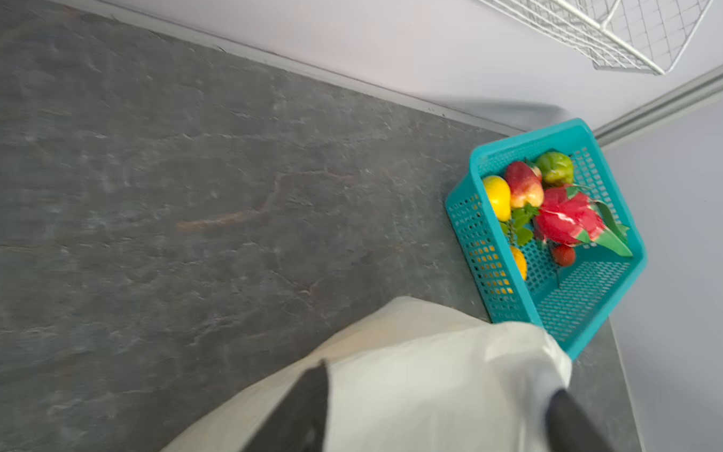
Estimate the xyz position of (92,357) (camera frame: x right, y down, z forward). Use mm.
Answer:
(-198, 89, 322)

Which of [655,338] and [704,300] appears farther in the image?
[655,338]

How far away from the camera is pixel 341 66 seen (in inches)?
19.51

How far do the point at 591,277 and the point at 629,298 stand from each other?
21.0 cm

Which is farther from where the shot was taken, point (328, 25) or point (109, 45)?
point (328, 25)

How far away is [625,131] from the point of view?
66.4 centimetres

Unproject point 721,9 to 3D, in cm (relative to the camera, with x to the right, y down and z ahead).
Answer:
(50.0, -28.0, 40.0)

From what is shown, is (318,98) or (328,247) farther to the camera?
(318,98)

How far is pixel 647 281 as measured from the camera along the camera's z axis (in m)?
0.645

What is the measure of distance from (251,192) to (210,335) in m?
0.132

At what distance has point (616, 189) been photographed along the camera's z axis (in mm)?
572

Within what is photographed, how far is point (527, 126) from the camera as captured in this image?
0.685 m

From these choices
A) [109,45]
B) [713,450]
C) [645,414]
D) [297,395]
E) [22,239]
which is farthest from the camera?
[645,414]

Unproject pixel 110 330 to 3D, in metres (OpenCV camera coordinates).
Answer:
(-0.192, 0.073, 0.330)

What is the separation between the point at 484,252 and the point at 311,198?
0.228 m

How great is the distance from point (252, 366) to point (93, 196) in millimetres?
193

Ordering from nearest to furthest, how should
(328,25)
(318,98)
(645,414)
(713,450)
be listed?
1. (328,25)
2. (318,98)
3. (713,450)
4. (645,414)

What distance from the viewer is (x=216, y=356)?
356 mm

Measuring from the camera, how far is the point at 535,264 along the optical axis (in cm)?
57.4

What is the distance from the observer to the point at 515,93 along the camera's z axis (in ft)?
1.876

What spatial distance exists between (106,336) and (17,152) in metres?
0.154

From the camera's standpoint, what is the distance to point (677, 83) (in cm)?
56.0

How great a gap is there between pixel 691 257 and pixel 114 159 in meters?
0.857
